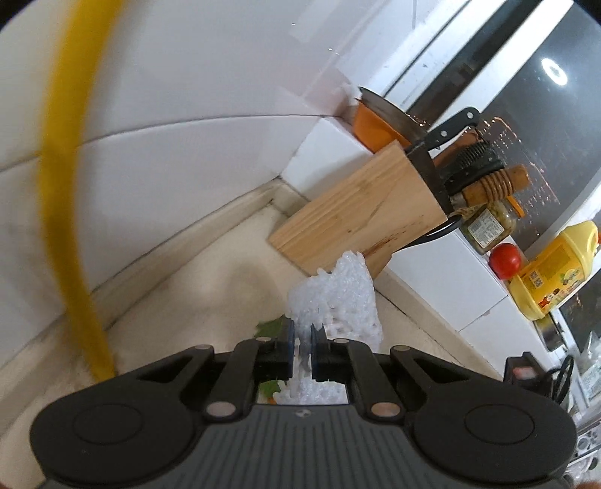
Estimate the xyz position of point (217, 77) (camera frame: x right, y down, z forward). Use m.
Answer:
(-0.048, -0.105, 0.133)

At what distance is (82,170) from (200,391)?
0.352ft

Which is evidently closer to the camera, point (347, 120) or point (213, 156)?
point (213, 156)

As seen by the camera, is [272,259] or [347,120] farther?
[347,120]

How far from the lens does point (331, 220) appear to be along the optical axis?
13.59 inches

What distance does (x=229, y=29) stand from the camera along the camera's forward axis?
0.341 ft

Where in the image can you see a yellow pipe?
[63,187]

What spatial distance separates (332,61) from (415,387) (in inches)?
12.12

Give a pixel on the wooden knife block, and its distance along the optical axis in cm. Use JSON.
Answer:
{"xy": [357, 210], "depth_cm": 32.9}

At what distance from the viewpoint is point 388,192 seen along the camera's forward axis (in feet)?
1.00

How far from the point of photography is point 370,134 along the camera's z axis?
38.2cm

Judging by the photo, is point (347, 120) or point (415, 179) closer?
point (415, 179)

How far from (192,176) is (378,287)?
1.228 feet

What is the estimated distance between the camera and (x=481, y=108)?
1.252ft

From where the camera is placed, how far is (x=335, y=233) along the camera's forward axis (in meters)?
0.35

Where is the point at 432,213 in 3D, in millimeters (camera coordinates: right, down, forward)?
(156, -52, 299)

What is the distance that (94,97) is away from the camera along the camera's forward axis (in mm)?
72

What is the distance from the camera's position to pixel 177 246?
0.25 meters

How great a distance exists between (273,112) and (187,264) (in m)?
0.18

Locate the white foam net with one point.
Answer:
[334, 301]

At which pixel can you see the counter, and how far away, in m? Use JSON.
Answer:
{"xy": [210, 271], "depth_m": 0.307}
